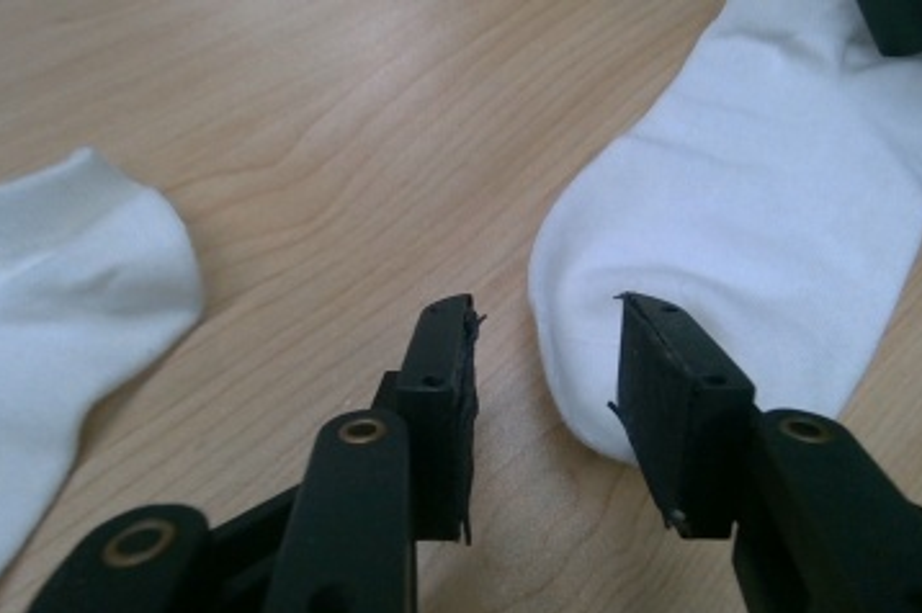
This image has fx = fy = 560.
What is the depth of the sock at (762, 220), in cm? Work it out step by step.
Real span ≈ 8.1 cm
Edges: (622, 136), (894, 300)
Span in pixels = √((894 − 622)² + (300 − 136)²) = 318 px
Depth = focal length × real span / span in pixels = 560 × 8.1 / 318 = 14.3 cm
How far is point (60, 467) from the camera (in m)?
0.12
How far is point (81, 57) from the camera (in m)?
0.18
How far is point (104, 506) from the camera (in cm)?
11.4
